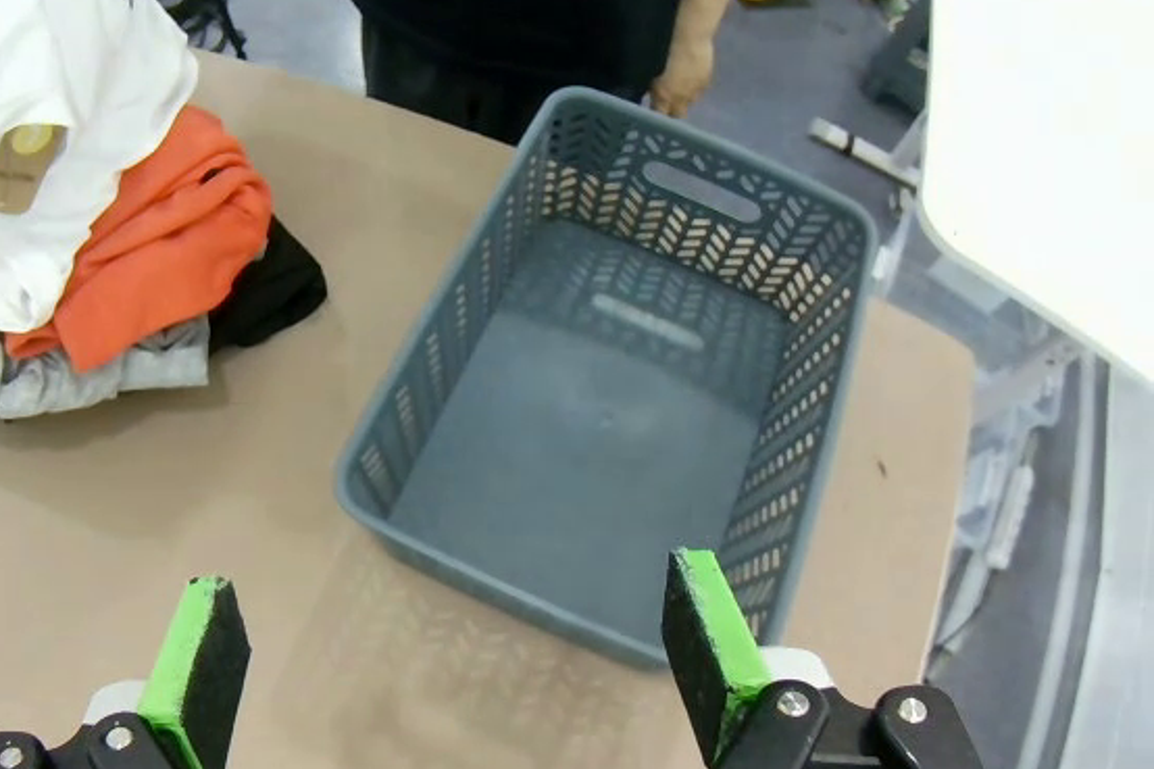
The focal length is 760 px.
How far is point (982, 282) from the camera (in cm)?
156.3
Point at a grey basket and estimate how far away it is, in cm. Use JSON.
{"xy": [615, 388], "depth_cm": 50.4}
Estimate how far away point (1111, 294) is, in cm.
59.4
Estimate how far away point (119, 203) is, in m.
0.415
